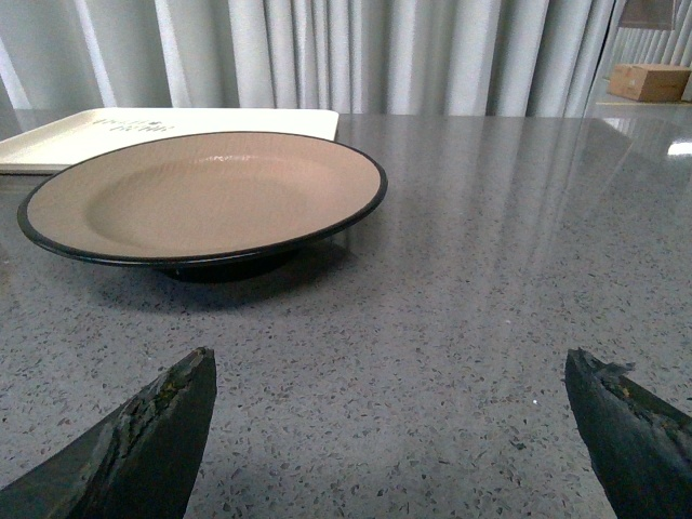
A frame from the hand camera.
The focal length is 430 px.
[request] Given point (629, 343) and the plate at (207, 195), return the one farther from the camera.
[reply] plate at (207, 195)
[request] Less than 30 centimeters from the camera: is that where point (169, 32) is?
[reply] No.
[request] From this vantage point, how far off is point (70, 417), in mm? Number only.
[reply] 174
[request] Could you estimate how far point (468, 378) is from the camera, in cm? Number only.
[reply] 19.6
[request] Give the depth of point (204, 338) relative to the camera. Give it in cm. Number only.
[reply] 21.8
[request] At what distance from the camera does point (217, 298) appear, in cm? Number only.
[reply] 24.8
